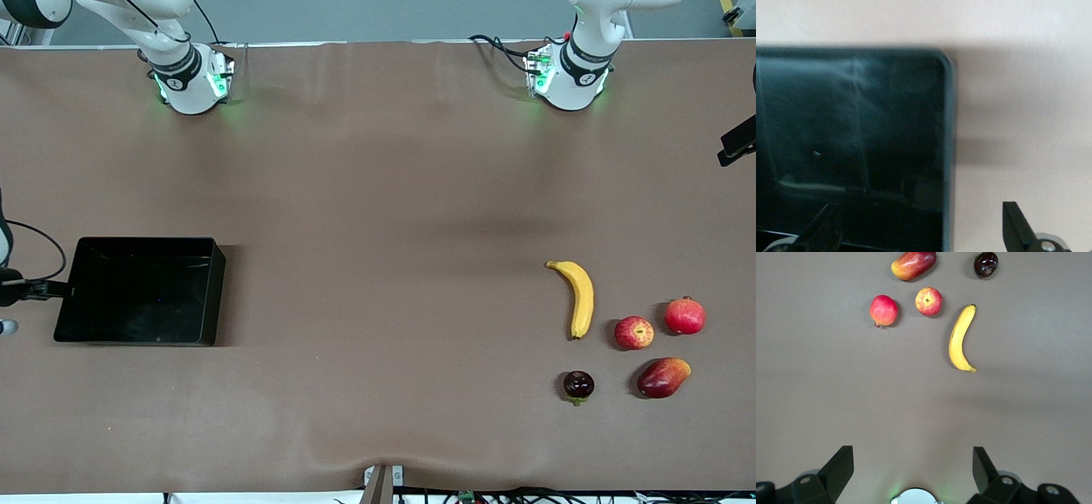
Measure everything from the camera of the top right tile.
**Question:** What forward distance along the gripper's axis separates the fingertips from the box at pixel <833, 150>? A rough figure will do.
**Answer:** 5 in.

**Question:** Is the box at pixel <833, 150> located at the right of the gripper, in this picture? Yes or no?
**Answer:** No

